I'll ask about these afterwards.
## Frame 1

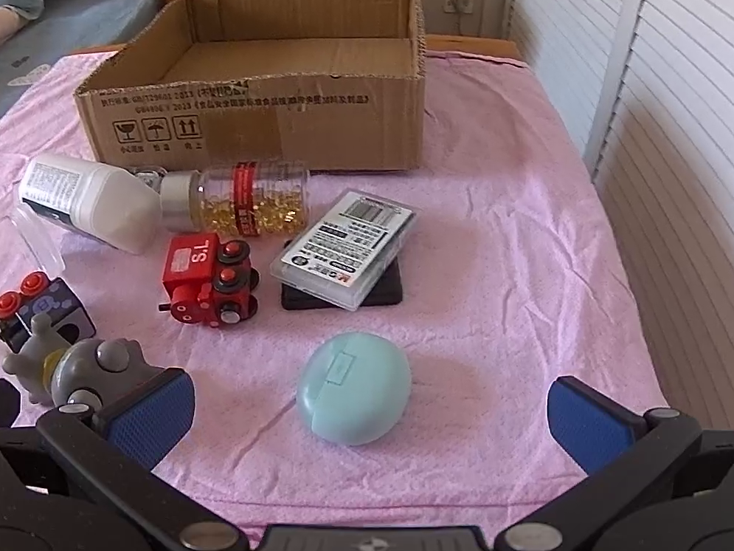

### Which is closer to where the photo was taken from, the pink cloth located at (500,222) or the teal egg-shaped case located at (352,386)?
It's the teal egg-shaped case.

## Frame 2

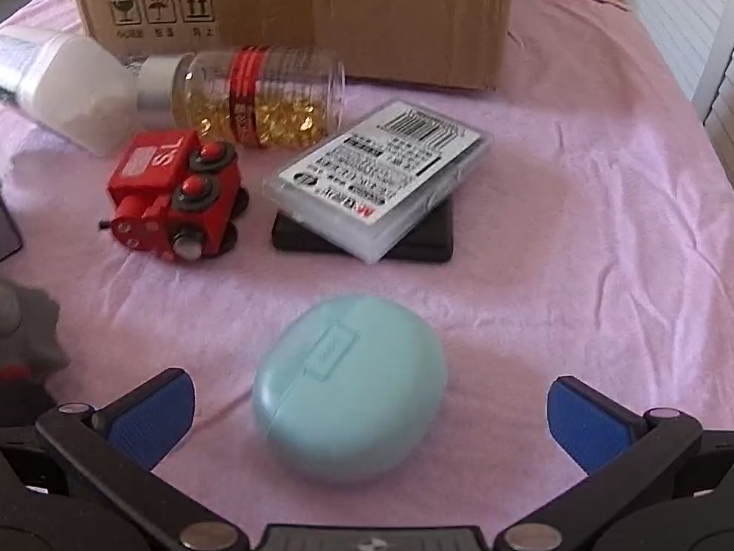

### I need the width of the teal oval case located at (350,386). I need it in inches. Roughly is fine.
Probably around 2 inches.

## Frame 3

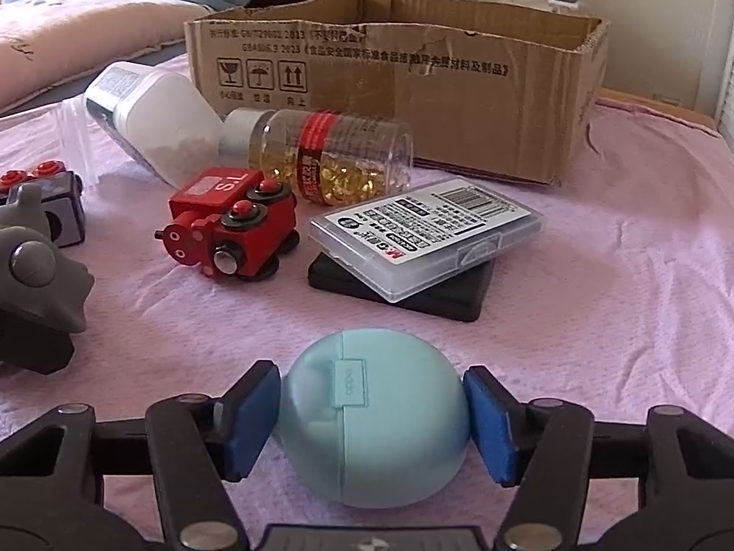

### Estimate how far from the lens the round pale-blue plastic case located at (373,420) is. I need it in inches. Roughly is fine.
About 4 inches.

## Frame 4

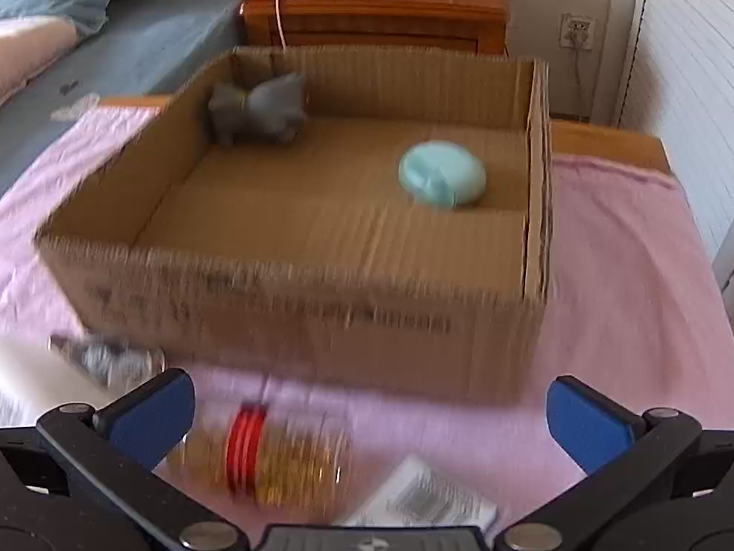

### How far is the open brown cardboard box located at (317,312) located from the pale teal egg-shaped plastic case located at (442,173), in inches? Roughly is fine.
6 inches or so.

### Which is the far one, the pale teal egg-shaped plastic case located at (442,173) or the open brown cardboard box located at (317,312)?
That's the pale teal egg-shaped plastic case.

